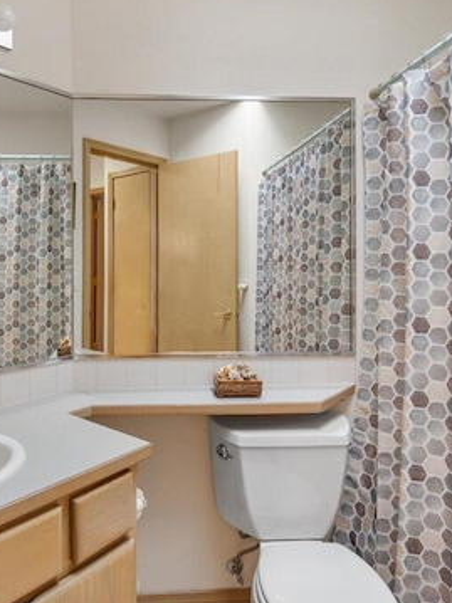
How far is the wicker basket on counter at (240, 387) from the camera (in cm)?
147.9
